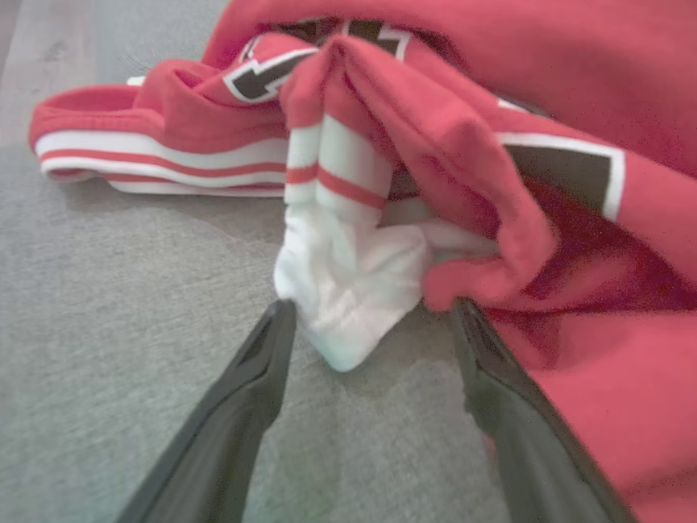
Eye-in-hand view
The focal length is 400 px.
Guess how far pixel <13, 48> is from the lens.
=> 107.0cm
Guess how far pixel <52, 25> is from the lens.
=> 119.2cm
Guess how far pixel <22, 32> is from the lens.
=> 114.3cm
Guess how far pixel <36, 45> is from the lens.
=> 109.5cm
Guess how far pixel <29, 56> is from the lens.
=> 104.7cm
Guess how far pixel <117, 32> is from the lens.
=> 40.1cm
